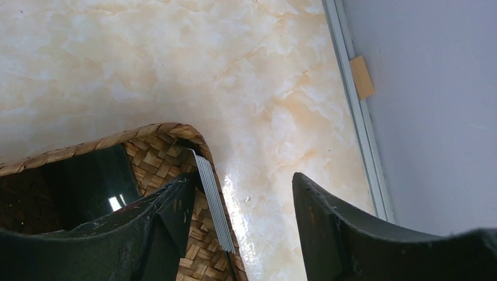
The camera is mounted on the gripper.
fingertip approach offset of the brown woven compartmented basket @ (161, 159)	3.8 centimeters.
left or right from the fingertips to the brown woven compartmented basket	Left.
